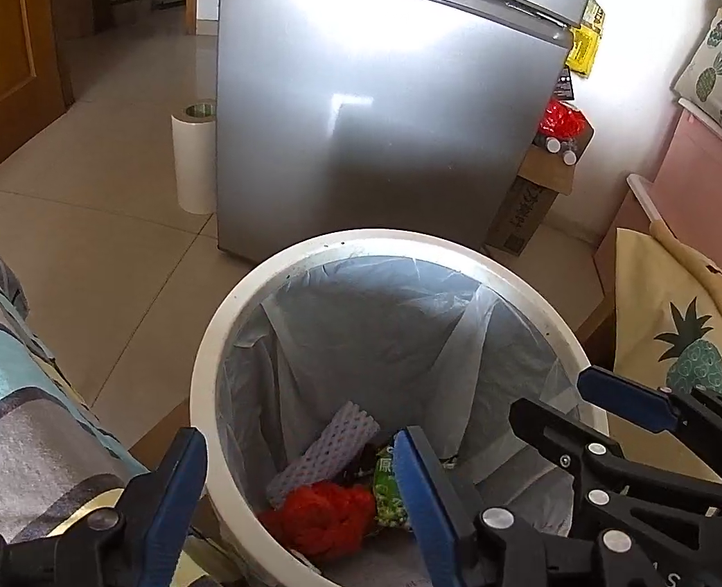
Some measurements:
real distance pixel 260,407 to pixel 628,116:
46 in.
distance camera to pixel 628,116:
36 in.
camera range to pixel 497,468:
12 in.
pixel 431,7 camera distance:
17 in.
